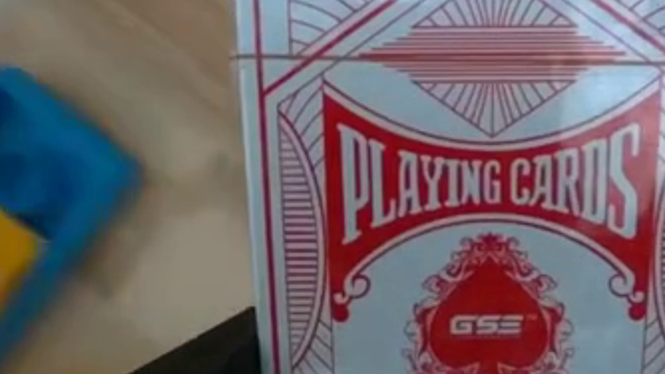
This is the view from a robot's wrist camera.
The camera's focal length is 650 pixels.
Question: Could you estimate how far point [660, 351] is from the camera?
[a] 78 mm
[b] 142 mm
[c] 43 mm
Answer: a

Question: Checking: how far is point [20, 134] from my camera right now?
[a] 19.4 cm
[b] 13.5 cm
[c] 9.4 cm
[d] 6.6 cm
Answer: b

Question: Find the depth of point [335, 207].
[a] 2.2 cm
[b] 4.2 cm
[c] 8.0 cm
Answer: c

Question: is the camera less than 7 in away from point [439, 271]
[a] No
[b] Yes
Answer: b

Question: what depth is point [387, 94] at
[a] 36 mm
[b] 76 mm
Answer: b

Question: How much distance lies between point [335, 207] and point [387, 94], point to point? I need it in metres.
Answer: 0.015 m.

